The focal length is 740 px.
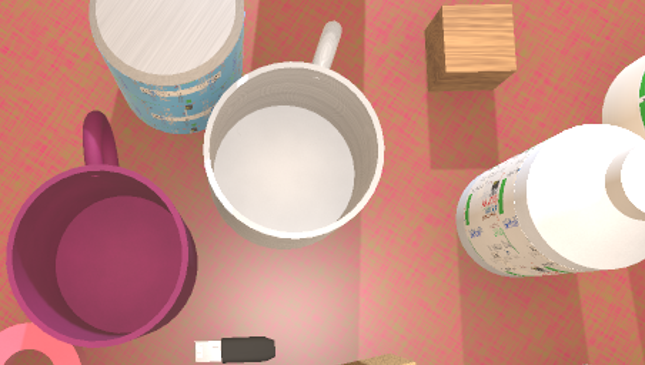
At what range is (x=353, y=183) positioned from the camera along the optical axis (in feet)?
1.473

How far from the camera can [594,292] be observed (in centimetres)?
45.9

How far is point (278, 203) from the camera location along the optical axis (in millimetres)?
442

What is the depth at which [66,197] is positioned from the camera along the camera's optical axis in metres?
0.379

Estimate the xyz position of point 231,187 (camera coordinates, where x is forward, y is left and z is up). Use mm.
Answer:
(440, 54, -3)

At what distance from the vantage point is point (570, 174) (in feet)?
1.106

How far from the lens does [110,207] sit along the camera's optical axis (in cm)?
43.0

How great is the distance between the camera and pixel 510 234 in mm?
380

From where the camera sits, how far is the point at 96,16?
0.339m

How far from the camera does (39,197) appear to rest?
1.129 feet
